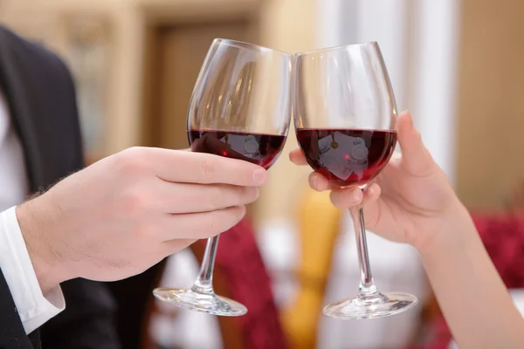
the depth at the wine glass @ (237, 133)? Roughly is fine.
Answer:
~65 cm
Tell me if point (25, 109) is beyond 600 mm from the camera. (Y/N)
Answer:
Y
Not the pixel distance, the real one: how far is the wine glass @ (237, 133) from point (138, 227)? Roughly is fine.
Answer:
~11 cm
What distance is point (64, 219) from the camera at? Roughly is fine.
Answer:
~61 cm
